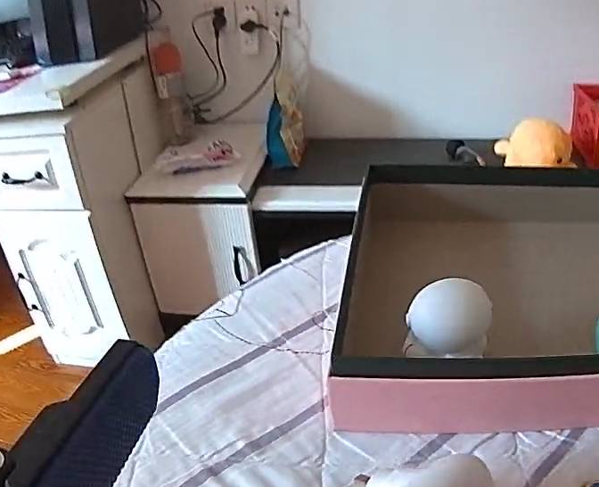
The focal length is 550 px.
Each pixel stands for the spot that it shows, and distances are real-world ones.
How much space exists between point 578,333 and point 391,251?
166 mm

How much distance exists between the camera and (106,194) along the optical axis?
1149 mm

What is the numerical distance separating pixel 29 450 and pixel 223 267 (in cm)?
122.3

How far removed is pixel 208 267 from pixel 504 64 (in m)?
0.912

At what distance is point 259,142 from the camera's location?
133.8 centimetres

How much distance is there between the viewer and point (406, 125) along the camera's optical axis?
56.61 inches

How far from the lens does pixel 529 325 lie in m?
0.355

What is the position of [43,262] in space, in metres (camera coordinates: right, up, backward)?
(-0.597, -0.056, -1.179)

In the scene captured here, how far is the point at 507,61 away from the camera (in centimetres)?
129.6

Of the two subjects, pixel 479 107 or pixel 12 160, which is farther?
pixel 479 107

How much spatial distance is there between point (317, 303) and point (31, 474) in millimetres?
340

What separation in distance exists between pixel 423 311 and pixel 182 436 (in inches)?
6.28

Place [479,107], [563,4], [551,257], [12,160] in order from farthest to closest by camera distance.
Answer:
[479,107]
[563,4]
[12,160]
[551,257]

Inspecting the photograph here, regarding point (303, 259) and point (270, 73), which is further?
point (270, 73)

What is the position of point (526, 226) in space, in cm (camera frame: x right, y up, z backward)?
(20.2, 1.3, -46.1)

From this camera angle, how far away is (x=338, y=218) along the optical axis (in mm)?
1184

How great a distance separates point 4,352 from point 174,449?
1.378 m

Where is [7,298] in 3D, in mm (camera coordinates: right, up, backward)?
(-965, -199, -1623)

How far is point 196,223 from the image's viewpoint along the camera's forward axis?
1.232 meters

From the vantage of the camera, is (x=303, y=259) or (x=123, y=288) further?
(x=123, y=288)

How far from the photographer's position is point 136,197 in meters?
1.225

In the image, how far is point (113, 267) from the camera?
1193mm

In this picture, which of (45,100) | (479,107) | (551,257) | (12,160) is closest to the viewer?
(551,257)
